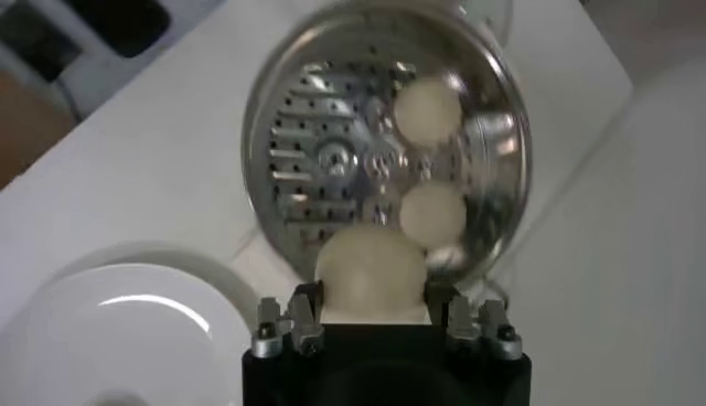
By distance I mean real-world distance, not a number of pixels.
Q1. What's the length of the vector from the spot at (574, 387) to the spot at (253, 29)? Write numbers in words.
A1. Eight hundred two millimetres

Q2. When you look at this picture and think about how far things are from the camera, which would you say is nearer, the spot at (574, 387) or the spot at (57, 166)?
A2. The spot at (57, 166)

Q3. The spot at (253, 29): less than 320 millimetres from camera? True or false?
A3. False

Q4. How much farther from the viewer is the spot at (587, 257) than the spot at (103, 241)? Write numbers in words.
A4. One hundred sixty millimetres

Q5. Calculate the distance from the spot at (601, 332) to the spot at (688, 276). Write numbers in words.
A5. One hundred seventy-nine millimetres

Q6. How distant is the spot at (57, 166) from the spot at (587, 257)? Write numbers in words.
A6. Eight hundred eight millimetres

